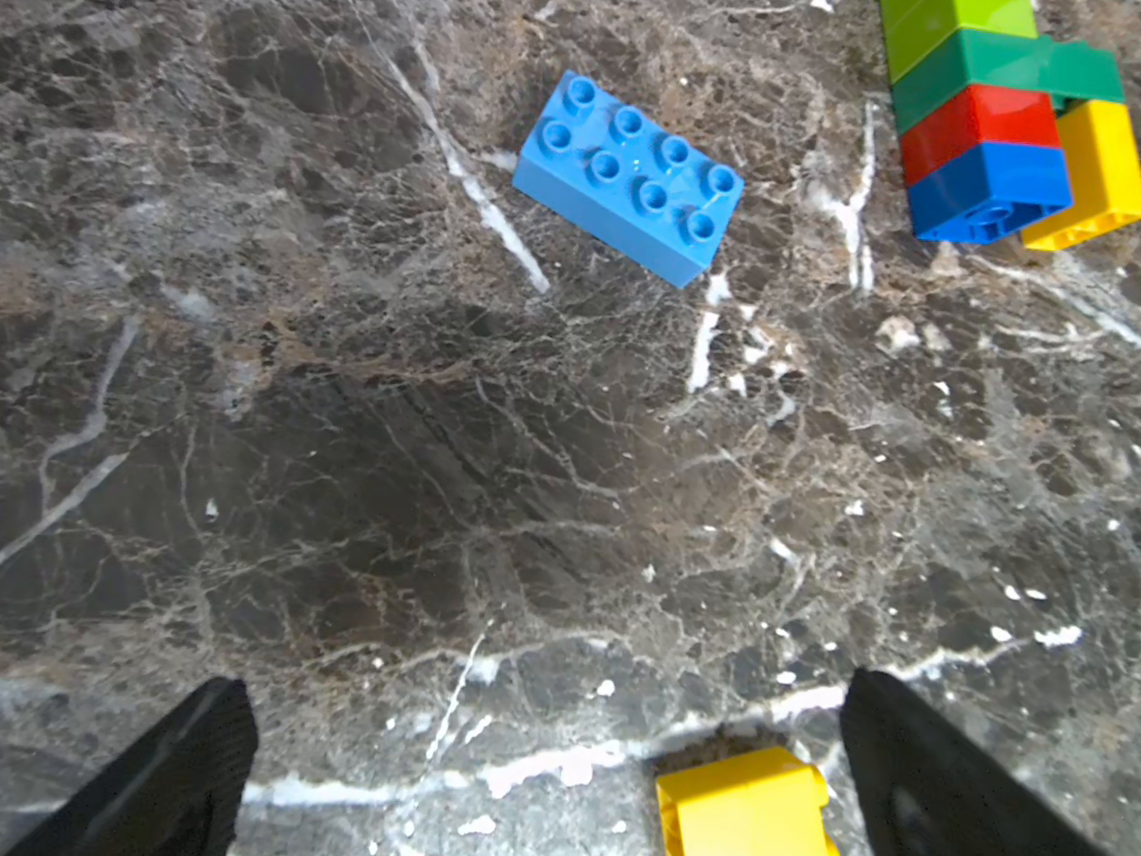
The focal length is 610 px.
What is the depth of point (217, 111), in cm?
18.1
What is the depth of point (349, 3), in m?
0.20
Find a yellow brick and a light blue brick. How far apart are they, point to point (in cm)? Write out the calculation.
Yellow brick: pixel (1095, 132), depth ≈ 20.5 cm
Light blue brick: pixel (623, 177), depth ≈ 18.1 cm
Gap across the image ≈ 16.4 cm
Depth gap = 20.5 − 18.1 = 2.4 cm
Total distance = √(gap across the image² + depth gap²) = √(16.4² + 2.4²) = 16.6 cm
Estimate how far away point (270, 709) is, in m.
0.15
